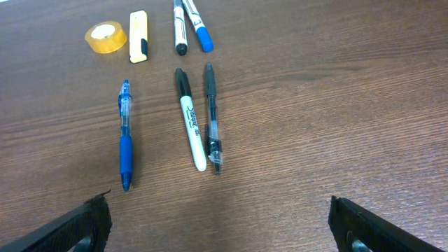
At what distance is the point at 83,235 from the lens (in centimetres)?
7.7

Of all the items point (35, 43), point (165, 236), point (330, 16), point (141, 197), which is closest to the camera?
point (165, 236)

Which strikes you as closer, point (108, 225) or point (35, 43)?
point (108, 225)

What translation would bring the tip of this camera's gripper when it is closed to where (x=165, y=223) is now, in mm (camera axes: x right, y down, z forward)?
(-46, 47, 94)

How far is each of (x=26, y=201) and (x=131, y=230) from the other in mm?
119

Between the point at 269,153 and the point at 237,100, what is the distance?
72 millimetres

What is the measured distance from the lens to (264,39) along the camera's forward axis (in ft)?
0.98

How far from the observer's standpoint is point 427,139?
194mm

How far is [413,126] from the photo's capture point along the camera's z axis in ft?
0.67

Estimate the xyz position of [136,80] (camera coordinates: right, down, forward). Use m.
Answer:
(-0.109, -0.057, 0.291)

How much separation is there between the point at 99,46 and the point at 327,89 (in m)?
0.31

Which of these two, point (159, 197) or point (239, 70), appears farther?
point (239, 70)

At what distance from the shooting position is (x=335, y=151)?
201 millimetres

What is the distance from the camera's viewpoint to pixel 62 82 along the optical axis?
311 millimetres

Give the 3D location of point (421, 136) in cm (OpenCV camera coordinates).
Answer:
(17.5, 1.0, 19.7)

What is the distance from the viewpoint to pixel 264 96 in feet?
0.81

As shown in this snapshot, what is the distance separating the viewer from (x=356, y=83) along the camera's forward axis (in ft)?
0.78

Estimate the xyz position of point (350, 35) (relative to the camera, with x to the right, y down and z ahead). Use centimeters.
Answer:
(16.1, -11.2, 28.0)

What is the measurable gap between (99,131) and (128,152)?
62mm

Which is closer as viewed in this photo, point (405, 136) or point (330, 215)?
point (330, 215)

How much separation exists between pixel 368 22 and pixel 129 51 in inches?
12.38

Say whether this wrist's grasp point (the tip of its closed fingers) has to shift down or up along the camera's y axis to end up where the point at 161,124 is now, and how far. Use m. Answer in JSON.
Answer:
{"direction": "up", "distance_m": 0.036}

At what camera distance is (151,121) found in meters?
0.25

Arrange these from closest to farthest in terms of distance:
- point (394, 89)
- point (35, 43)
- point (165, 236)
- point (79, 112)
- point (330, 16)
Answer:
point (165, 236) → point (394, 89) → point (79, 112) → point (330, 16) → point (35, 43)

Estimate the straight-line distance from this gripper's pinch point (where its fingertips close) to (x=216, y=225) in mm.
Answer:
98

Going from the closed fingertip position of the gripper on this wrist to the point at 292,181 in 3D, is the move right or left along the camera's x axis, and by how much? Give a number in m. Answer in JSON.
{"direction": "right", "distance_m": 0.060}

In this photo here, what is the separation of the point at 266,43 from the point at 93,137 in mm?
238
